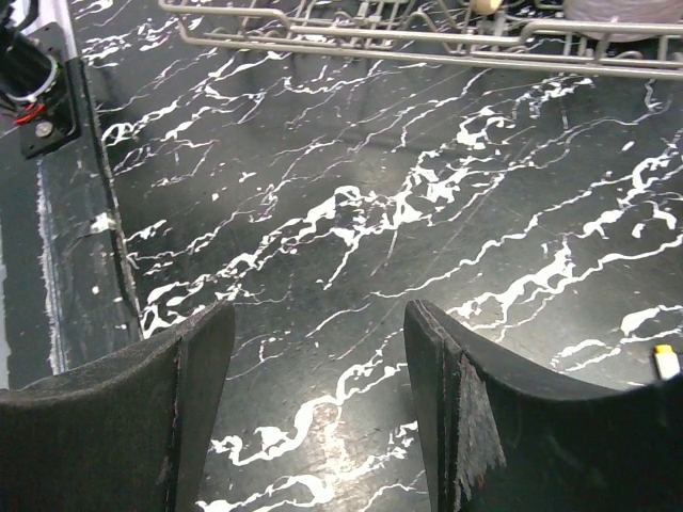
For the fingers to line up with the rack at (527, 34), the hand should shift 0.13 metres to the right.
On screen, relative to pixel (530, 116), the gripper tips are lower.
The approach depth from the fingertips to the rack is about 0.19 metres.
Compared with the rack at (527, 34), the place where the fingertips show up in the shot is lower.
